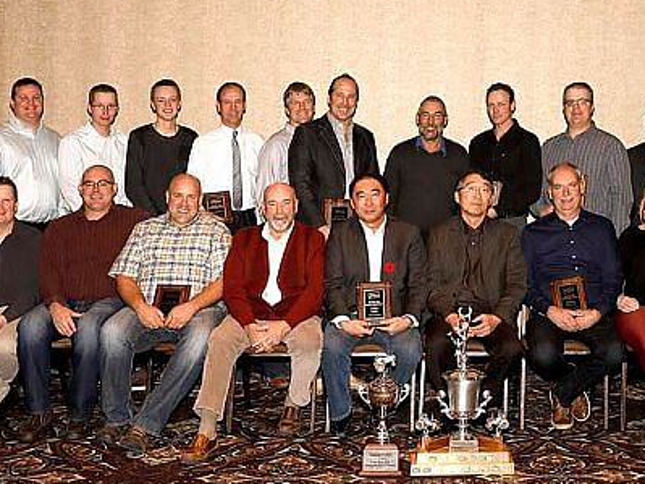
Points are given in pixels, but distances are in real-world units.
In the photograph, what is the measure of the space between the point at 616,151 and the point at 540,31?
2.07 metres

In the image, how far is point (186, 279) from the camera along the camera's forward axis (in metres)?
5.79

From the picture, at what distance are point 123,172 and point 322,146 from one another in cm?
119

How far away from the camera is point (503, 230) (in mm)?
5741

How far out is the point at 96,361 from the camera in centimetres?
564

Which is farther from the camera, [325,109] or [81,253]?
[325,109]

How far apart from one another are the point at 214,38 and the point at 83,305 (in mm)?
3054

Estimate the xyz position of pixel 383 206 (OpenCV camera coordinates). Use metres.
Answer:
(0.31, -0.18, 5.77)

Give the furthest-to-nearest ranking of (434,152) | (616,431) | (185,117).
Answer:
(185,117) → (434,152) → (616,431)

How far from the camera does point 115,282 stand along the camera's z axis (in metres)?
5.91

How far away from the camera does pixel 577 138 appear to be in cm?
653

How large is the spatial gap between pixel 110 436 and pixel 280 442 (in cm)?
77

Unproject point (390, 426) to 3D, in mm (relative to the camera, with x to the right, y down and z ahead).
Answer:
(330, 894, 5634)

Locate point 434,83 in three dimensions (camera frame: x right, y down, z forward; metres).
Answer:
(0.80, -1.14, 8.35)

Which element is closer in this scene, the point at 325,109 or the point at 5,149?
the point at 5,149

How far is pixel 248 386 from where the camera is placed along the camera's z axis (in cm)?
611

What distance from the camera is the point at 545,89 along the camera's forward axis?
8302 mm

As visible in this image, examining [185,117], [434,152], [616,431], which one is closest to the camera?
[616,431]

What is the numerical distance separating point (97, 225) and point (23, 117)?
44.8 inches

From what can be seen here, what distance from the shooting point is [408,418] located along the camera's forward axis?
5.80 m

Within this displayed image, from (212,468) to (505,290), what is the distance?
1.75 m

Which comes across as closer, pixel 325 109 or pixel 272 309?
pixel 272 309

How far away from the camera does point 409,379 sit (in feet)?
18.2
